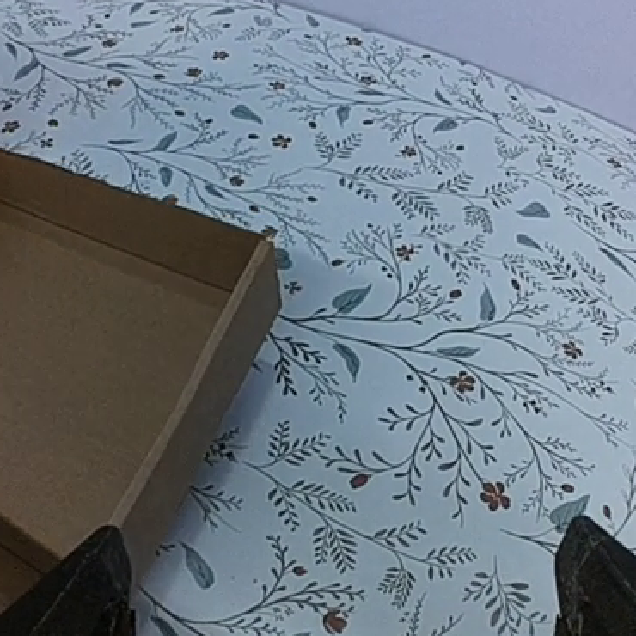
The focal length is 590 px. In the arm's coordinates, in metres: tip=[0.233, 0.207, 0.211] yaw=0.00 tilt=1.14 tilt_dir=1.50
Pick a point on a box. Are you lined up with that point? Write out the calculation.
Box: pixel (45, 354)
Where the gripper would land if lowered straight down: (284, 630)
Gap right in the picture ≈ -0.143 m
Gap up in the picture ≈ 0.135 m
Picture right, in the arm's axes = (cos(yaw), sin(yaw)) = (cos(0.00), sin(0.00)) = (1.000, 0.000)
Picture up, in the arm's axes = (-sin(yaw), cos(yaw)) = (0.000, 1.000)
Move = gap right * picture right + gap up * picture up = -0.143 * (1.000, 0.000) + 0.135 * (0.000, 1.000) = (-0.143, 0.135) m
Target = tip + move = (0.233, 0.207) + (-0.143, 0.135) = (0.090, 0.342) m
Length of the move = sqrt((-0.143)^2 + 0.135^2) = 0.197 m
Lined up (within 0.02 m)? 0.197 >= 0.02, so no
